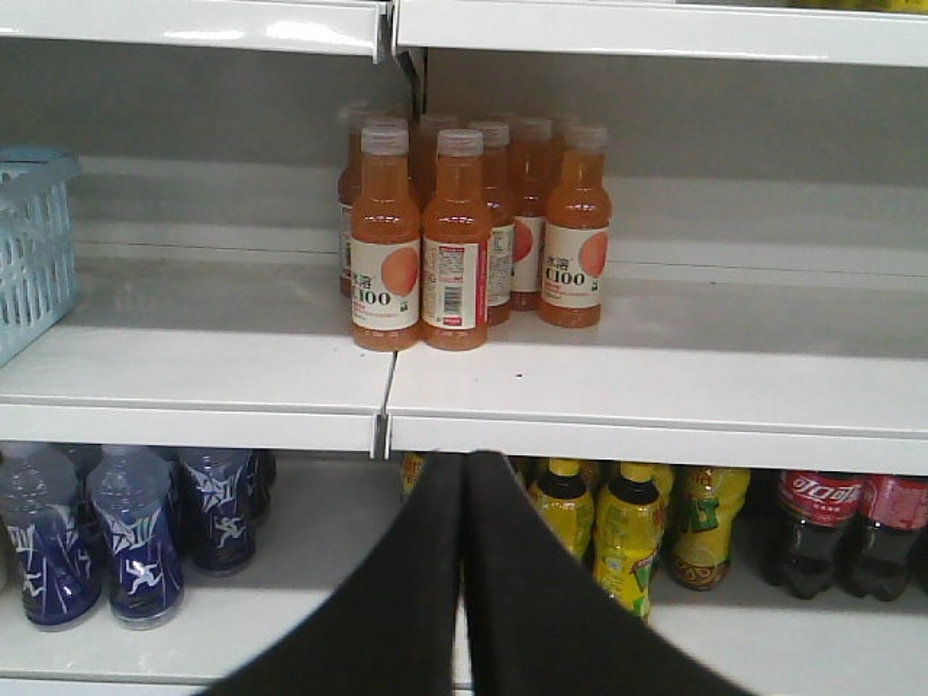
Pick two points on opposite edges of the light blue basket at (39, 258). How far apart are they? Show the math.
Physical size: about 17.7 cm
Endpoints: (39, 148), (39, 334)
Size in the image = 334 - 148 = 186 px
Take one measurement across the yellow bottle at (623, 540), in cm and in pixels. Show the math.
Physical size: about 6.2 cm
Endpoints: (594, 538), (659, 543)
Size in the image = sqrt((659 - 594)^2 + (543 - 538)^2) = 65 px
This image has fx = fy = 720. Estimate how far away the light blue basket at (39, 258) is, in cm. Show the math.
Depth = focal length * physical size / size in the image = 720 * 17.7 / 186 = 68.5 cm
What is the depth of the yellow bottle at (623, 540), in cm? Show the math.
Depth = focal length * physical size / size in the image = 720 * 6.2 / 65 = 68.7 cm
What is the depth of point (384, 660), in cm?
6.2
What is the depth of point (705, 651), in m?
0.731
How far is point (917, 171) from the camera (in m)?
0.821
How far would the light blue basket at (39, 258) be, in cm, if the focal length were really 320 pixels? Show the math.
Depth = focal length * physical size / size in the image = 320 * 17.7 / 186 = 30.5 cm
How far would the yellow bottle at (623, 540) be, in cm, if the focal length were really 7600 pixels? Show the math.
Depth = focal length * physical size / size in the image = 7600 * 6.2 / 65 = 724.9 cm
